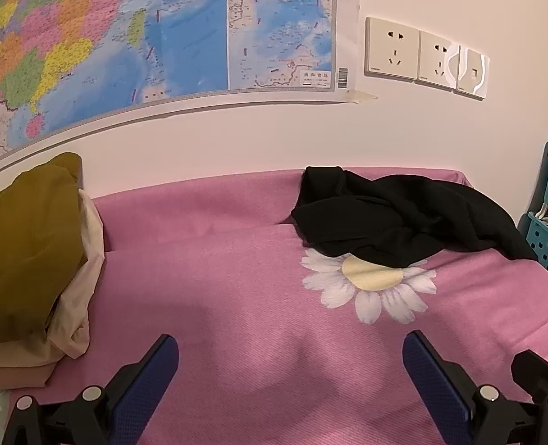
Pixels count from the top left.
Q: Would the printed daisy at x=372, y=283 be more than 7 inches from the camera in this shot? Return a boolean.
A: True
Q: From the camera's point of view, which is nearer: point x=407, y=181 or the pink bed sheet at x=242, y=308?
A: The pink bed sheet at x=242, y=308.
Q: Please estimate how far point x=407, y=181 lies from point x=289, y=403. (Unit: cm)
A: 24.7 centimeters.
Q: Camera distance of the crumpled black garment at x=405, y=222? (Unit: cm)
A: 25.8 centimeters.
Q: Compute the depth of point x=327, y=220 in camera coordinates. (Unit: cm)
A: 26.3 centimeters.
